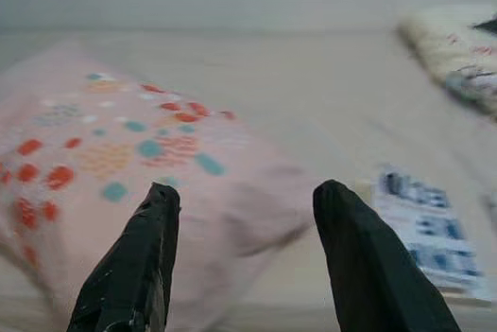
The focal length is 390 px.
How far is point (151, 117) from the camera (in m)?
0.523
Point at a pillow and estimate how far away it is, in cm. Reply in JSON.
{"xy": [47, 168], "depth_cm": 46.5}
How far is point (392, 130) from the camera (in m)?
0.779
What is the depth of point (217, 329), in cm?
51.7
